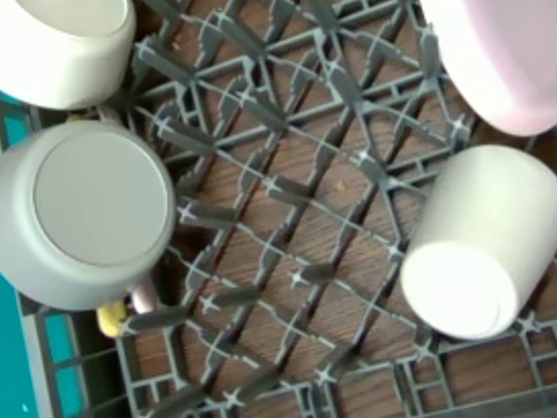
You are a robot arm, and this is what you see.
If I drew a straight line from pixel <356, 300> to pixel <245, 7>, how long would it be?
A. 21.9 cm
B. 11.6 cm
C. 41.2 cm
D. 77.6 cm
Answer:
A
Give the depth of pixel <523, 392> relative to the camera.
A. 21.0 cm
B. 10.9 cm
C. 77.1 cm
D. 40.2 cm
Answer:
D
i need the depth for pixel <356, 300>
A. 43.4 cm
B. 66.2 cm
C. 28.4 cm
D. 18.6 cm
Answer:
A
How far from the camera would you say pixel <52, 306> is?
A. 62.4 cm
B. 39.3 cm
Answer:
B
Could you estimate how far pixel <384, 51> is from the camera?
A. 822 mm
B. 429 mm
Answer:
B
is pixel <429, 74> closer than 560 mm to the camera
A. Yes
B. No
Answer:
A
